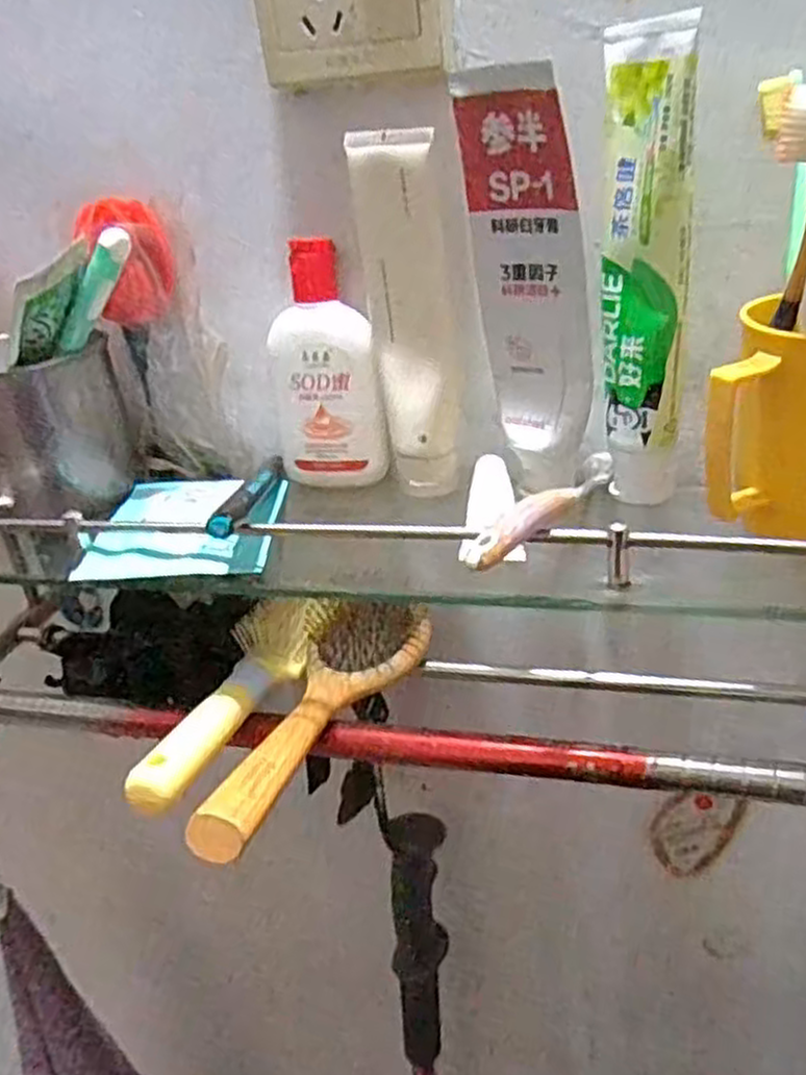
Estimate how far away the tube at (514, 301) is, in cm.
37.6
